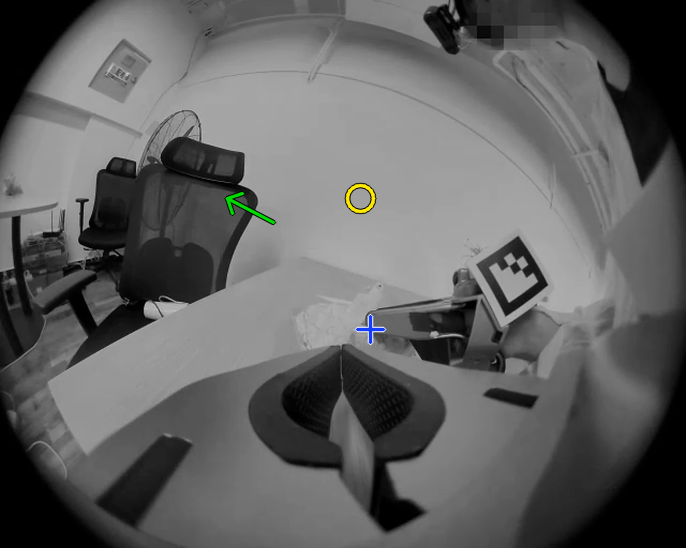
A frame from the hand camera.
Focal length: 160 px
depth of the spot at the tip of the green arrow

54.3 centimeters

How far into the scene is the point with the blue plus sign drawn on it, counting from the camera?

18.8 centimeters

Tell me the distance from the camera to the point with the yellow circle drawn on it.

91.2 centimeters

